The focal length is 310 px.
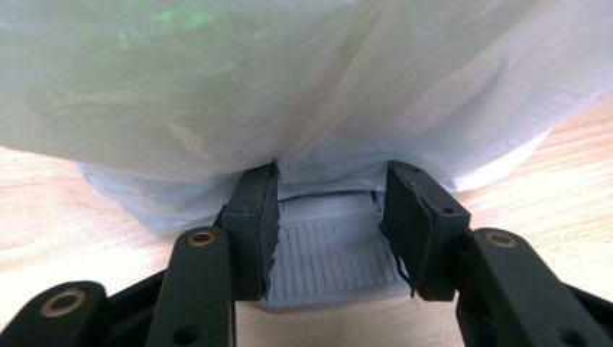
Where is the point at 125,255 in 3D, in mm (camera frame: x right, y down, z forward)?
(-67, 30, 115)

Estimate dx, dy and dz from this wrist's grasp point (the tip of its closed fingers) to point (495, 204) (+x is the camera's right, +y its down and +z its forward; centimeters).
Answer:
(6.5, 0.5, 0.9)

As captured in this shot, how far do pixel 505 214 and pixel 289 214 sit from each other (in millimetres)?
87

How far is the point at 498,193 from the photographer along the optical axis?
127 millimetres

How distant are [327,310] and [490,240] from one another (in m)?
0.048

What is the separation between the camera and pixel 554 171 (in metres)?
0.139

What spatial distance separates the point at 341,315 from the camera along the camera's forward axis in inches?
3.51

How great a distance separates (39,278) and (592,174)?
0.742 ft

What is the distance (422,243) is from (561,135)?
12.7 cm

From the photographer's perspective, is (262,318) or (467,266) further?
(262,318)

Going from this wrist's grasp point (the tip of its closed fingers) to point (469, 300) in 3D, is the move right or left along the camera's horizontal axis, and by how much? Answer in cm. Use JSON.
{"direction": "right", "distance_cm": 2.7}

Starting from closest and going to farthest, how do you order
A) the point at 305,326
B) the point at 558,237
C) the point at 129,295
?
the point at 129,295
the point at 305,326
the point at 558,237

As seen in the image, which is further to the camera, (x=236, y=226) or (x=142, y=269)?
(x=142, y=269)

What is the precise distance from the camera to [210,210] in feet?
0.339

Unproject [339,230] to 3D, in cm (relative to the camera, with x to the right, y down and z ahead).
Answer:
(1.1, 1.9, 10.5)

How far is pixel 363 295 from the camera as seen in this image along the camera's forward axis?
9.2 cm

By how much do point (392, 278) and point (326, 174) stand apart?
3.8 cm

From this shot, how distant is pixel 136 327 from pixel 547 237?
0.457 ft

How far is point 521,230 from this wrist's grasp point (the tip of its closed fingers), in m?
0.076

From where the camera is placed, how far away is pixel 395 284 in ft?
0.308

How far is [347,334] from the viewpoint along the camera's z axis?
0.099m

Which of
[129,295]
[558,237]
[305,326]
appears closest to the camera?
[129,295]

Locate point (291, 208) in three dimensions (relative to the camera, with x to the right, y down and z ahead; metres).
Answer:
(-0.005, 0.012, 0.111)

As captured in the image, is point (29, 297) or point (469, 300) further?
point (29, 297)

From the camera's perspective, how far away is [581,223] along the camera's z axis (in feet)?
0.408

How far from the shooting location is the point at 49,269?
11.2 centimetres
